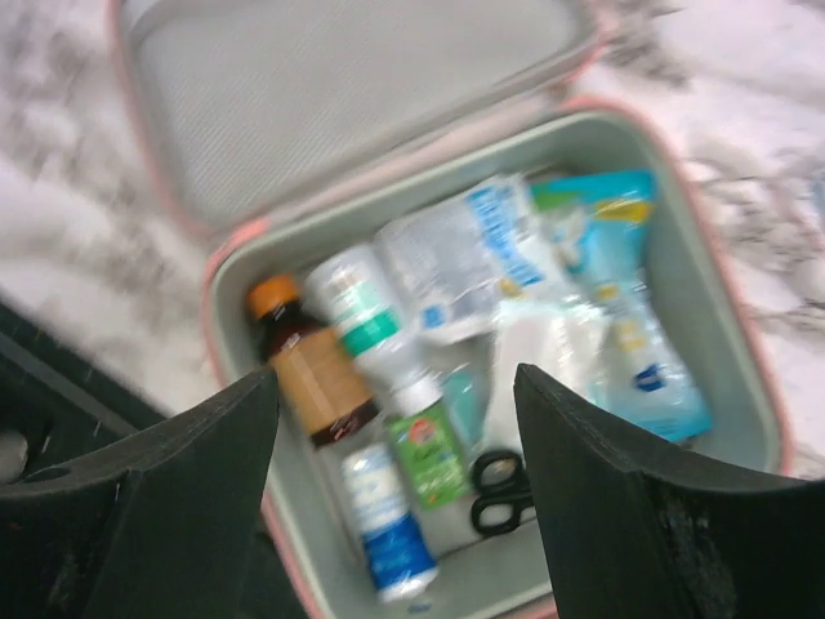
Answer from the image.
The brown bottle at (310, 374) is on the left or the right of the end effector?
left
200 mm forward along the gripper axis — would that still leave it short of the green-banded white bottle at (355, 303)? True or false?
false
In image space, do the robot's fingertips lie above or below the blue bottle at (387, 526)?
above
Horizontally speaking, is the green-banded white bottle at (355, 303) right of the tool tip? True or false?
false
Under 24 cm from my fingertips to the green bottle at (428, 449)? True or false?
true
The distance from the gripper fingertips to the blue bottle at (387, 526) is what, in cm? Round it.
about 16 cm
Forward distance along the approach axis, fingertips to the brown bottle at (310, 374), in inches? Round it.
about 3 in
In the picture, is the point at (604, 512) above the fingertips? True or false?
false
